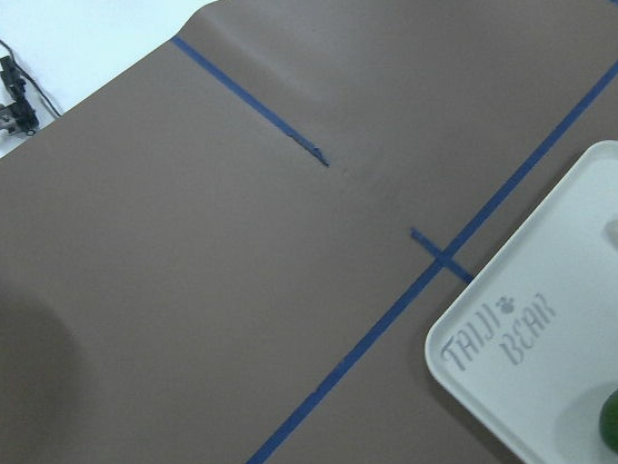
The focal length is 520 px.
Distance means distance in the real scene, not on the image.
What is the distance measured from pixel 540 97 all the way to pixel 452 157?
127 millimetres

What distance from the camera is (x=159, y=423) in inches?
16.61

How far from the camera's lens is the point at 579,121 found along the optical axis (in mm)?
544

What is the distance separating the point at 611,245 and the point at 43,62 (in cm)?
67.1

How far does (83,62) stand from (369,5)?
35.4 centimetres

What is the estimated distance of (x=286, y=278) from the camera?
1.552ft

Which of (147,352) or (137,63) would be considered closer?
(147,352)

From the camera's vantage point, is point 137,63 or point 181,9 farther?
point 181,9

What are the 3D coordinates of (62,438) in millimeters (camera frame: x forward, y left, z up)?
(416, 200, -168)

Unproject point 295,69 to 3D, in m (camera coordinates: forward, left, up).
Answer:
(0.575, 0.016, 0.181)

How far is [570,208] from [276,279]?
289mm

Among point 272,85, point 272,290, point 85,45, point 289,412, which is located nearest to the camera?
point 289,412

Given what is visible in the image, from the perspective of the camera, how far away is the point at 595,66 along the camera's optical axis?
576 millimetres

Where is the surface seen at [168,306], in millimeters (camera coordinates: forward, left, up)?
(462, 126, -67)

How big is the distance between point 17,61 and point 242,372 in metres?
0.506

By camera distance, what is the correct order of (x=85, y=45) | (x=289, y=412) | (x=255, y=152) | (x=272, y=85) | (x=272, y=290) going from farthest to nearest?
1. (x=85, y=45)
2. (x=272, y=85)
3. (x=255, y=152)
4. (x=272, y=290)
5. (x=289, y=412)

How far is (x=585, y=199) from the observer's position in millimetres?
504

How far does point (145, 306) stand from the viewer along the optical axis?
46.2 cm

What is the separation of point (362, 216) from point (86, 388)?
289 millimetres

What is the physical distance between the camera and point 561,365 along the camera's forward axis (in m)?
0.439

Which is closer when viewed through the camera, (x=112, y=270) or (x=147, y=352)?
(x=147, y=352)

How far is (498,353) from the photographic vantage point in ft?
1.452

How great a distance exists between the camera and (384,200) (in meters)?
0.506
